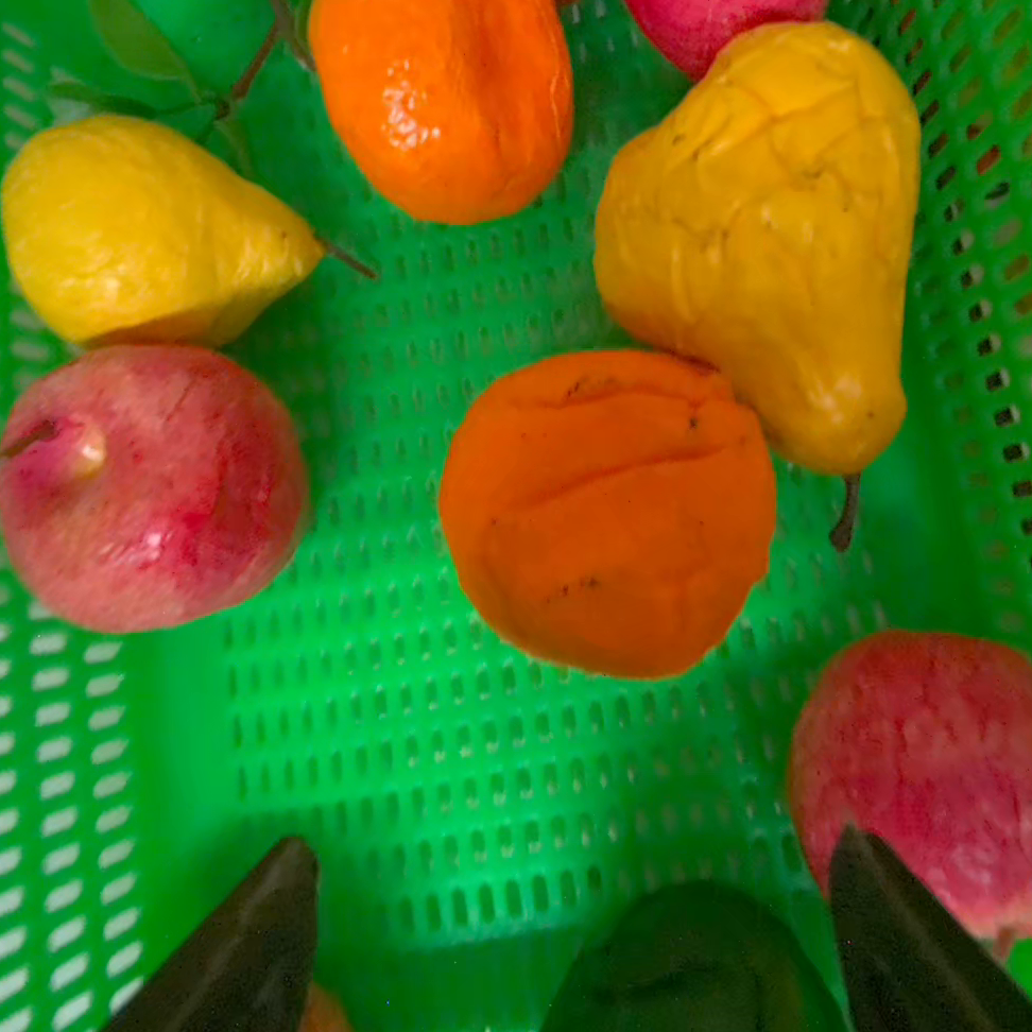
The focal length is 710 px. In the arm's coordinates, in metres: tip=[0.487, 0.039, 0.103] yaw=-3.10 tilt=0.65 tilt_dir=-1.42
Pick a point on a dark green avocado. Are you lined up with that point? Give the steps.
Dark green avocado: pixel (691, 998)
Where the gripper would land if lowered vertically: (596, 756)
Error right in the image ≈ 0.018 m
Error up in the image ≈ -0.027 m
Image right, in the arm's axes = (cos(yaw), sin(yaw)) = (cos(-3.10), sin(-3.10)) = (-0.999, -0.042)
Image up, in the arm's axes = (-sin(yaw), cos(yaw)) = (0.042, -0.999)
Move = error right × image right + error up × image up = 0.018 × (-0.999, -0.042) + (-0.027) × (0.042, -0.999) = (-0.019, 0.026) m
Target = tip + move = (0.487, 0.039) + (-0.019, 0.026) = (0.468, 0.065) m
Distance to move = √((-0.019)² + 0.026²) = 0.032 m
Lined up (within 0.02 m)? 0.032 ≥ 0.02, so no
